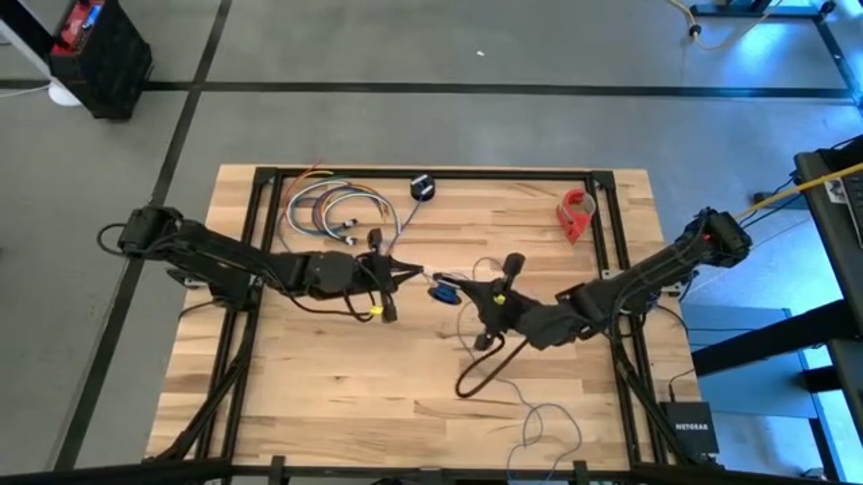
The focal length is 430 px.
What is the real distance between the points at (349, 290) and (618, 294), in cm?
46.4
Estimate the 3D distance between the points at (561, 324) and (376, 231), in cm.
38.5
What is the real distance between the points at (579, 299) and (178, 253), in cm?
65.9
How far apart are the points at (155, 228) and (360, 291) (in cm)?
35.7
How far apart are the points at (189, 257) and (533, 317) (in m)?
0.62
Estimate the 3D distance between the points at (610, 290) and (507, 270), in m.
0.16
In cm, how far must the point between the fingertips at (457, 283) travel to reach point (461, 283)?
1.2
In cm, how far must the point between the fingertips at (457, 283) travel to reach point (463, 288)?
1.8
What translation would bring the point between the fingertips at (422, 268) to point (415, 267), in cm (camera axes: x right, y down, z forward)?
-1.3, -0.3, -1.2
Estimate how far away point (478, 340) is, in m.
0.75
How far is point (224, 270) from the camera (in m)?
0.89
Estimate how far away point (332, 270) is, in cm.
72.0
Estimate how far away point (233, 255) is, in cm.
72.4
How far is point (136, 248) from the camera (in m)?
0.69
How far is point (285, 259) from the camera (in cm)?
77.3
